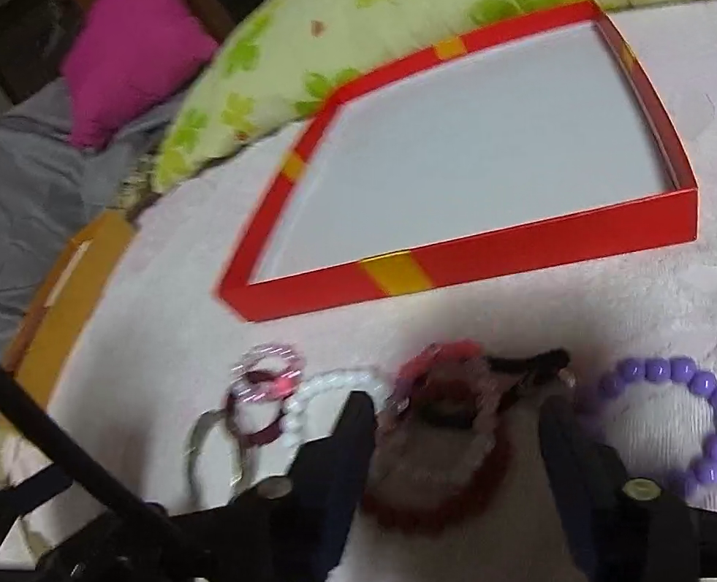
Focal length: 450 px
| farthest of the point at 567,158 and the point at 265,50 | the point at 265,50 |
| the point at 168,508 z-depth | 239 mm |
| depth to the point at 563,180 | 210 mm |
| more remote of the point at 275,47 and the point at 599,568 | the point at 275,47 |
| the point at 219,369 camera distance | 285 mm |
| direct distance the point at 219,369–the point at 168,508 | 98 mm |
